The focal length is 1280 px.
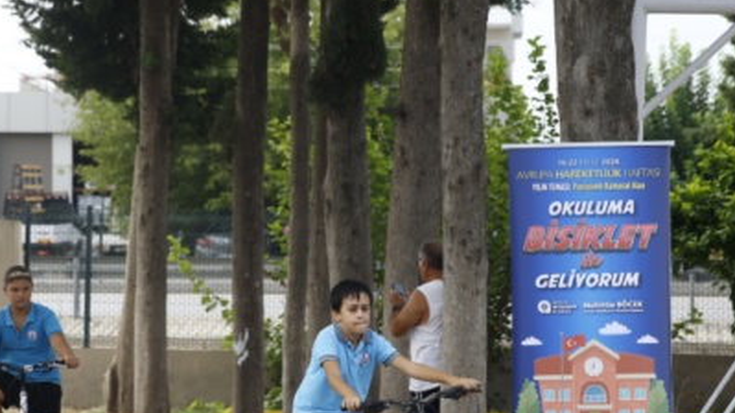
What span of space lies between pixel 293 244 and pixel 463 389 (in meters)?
6.90

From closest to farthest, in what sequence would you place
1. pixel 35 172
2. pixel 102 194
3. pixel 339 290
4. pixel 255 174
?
pixel 339 290
pixel 255 174
pixel 102 194
pixel 35 172

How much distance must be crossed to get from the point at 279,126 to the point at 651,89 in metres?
35.6

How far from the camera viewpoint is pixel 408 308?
31.7 ft

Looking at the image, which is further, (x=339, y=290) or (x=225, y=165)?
(x=225, y=165)

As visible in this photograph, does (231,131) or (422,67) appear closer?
(422,67)

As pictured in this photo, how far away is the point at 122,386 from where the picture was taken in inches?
653

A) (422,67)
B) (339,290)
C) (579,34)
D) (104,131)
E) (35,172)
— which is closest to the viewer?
(339,290)

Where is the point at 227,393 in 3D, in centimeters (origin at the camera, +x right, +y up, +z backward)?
(-200, -268, -1821)

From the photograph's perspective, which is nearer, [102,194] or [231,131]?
[231,131]

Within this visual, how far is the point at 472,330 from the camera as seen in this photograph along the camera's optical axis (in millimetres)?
9468

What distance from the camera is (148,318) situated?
15.0 meters

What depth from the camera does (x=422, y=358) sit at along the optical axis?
9816 millimetres

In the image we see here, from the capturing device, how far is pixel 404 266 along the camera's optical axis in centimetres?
1101

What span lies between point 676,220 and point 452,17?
7252 millimetres

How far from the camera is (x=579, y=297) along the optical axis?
8.05 meters

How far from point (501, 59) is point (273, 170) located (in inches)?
169

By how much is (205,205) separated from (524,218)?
108 feet

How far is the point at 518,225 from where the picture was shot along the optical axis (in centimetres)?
820

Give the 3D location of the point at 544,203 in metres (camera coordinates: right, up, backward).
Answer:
(1.09, 0.01, -8.13)

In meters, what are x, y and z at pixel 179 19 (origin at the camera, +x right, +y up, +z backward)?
(-2.41, 2.40, -16.41)

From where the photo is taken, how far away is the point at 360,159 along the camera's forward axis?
38.4 feet

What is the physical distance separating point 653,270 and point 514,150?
3.69 ft
